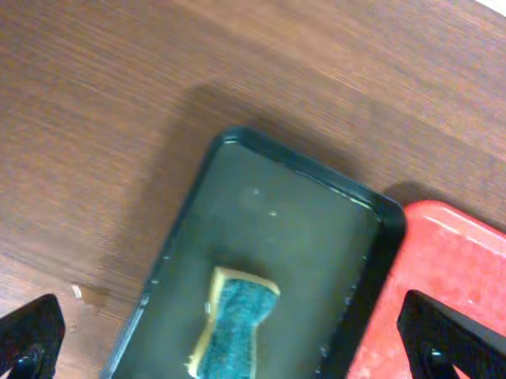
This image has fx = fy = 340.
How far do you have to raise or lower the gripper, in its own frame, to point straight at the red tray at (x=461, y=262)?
14.6cm down
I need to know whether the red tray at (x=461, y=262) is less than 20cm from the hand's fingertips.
no
